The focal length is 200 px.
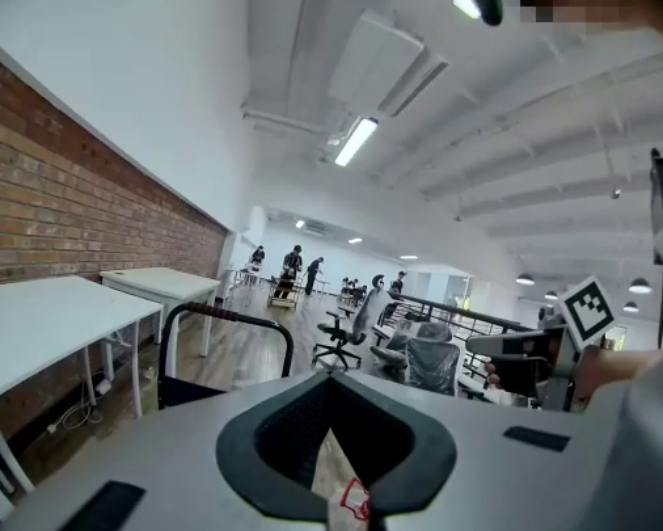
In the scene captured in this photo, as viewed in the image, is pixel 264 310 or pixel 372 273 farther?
pixel 372 273

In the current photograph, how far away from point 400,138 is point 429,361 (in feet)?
10.45

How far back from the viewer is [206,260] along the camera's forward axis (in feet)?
8.86

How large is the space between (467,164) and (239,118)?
3720mm

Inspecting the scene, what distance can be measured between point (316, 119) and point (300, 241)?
10.698 feet

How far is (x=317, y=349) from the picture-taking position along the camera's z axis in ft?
8.33

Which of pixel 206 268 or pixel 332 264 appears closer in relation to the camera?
pixel 206 268

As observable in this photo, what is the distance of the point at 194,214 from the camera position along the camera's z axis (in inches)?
77.23

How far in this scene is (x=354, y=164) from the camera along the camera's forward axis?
12.827 feet

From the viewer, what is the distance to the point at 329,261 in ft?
18.36

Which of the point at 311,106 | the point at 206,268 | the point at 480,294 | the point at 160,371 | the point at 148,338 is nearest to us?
the point at 160,371

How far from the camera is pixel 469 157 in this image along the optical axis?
2862 mm

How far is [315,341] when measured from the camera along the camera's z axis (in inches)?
112.74

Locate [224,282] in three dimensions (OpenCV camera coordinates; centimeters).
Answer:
(-202.1, 30.6, 345.6)

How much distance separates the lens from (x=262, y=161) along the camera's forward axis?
3.70 m

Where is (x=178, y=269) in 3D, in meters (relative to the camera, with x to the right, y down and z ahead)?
(-1.692, 0.023, 1.868)

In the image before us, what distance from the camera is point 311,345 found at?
8.784 ft

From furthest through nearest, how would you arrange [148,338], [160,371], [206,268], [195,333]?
[206,268], [195,333], [148,338], [160,371]

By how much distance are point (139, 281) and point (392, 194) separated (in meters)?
4.68

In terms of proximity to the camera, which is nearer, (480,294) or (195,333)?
(195,333)

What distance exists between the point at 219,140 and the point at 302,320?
10.712 ft

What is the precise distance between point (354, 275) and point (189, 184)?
15.217 ft

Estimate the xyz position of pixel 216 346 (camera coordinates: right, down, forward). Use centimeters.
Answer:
(-123.9, 86.9, 184.8)
